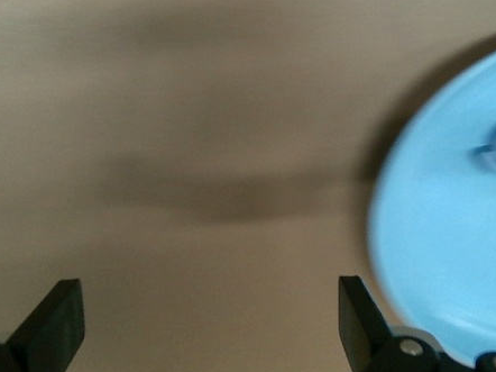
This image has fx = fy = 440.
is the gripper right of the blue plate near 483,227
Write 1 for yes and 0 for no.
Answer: 0
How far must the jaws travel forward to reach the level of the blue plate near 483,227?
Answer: 6.8cm.
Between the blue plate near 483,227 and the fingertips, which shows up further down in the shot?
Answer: The fingertips.
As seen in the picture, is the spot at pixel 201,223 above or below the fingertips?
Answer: Above.
